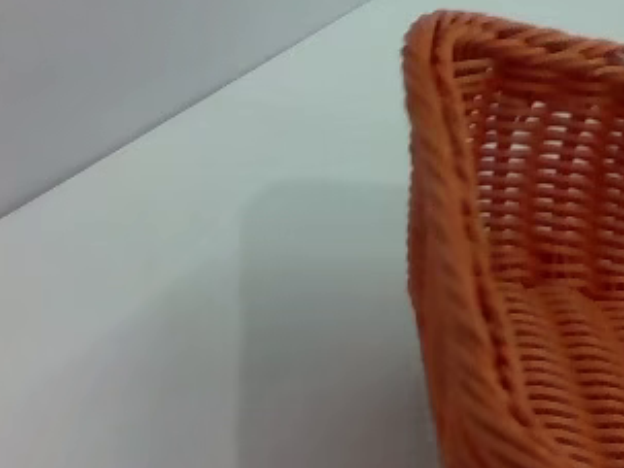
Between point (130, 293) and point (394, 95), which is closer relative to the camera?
point (130, 293)

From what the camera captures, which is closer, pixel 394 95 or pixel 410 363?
pixel 410 363

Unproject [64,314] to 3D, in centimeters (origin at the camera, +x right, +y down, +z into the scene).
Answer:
(-8.1, 2.6, 42.0)

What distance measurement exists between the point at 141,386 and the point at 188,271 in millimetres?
57

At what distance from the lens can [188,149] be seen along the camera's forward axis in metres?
0.497

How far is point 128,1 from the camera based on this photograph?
1.448 feet

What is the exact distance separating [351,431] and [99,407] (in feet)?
0.261

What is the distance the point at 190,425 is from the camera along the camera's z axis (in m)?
0.395

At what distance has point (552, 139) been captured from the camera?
428 millimetres

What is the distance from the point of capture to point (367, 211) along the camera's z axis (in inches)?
19.35

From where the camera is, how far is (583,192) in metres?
0.437

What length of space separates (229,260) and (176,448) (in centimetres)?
8.7

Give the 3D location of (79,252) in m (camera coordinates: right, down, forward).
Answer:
(-0.081, 0.006, 0.442)

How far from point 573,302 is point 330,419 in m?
0.102

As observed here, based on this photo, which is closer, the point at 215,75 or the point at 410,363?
the point at 410,363

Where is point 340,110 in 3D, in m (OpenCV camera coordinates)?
(0.012, -0.054, 0.540)

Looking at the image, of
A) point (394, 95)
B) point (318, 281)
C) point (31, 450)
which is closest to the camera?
point (31, 450)

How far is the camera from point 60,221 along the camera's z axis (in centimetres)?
45.2

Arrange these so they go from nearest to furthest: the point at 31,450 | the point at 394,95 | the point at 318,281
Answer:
1. the point at 31,450
2. the point at 318,281
3. the point at 394,95

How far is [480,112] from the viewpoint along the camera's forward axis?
0.420 m

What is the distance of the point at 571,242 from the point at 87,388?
0.175m

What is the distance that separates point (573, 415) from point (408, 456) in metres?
0.054

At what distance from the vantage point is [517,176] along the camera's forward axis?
0.434 meters
